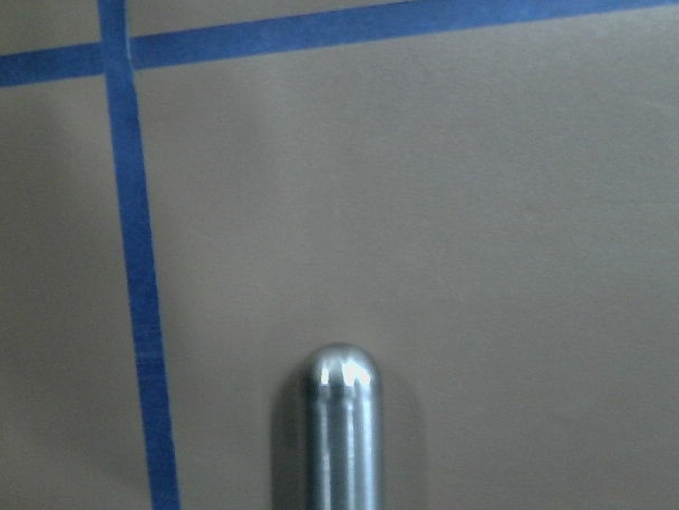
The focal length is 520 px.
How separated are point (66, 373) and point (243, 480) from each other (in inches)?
2.67

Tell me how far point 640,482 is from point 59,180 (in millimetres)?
202

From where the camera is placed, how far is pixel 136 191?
0.535 feet

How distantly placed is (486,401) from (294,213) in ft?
0.267

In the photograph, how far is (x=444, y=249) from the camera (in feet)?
0.507

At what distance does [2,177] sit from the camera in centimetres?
16.7

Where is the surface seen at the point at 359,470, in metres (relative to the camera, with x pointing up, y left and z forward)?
(-0.063, -0.006, 0.150)

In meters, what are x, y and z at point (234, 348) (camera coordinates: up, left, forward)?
(-0.030, 0.033, 0.163)

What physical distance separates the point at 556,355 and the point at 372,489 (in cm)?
6.7

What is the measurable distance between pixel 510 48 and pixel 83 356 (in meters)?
0.162

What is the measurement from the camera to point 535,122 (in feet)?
0.490

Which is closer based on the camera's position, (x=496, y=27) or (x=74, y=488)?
(x=496, y=27)

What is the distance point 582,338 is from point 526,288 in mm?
22

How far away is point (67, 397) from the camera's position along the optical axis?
0.558ft

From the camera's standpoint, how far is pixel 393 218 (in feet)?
0.510

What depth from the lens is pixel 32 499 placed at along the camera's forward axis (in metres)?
0.174

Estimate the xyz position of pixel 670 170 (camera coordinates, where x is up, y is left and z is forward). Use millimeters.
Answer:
(24, -94, 146)

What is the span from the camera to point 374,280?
157 mm

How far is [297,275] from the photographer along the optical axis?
0.160 metres
